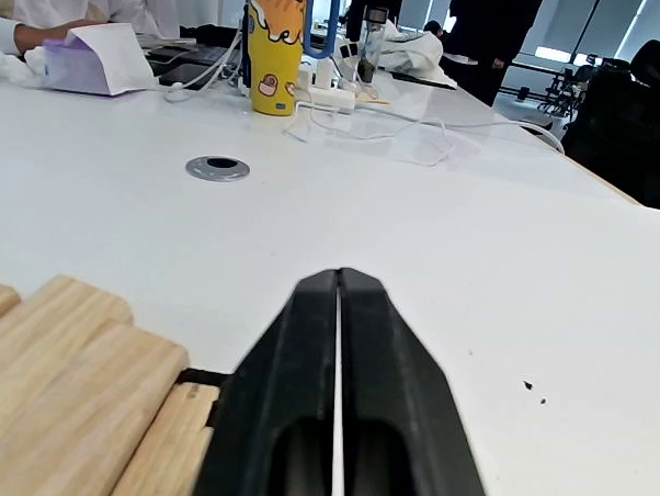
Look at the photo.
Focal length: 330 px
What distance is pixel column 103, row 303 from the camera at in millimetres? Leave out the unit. 138
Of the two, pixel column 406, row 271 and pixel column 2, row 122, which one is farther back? pixel column 2, row 122
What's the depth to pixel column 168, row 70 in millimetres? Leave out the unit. 714
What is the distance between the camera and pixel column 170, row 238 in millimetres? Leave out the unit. 222
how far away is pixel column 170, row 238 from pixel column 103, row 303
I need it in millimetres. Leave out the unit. 90
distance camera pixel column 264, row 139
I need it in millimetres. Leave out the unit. 437
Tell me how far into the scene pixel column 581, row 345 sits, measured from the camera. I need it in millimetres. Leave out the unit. 194
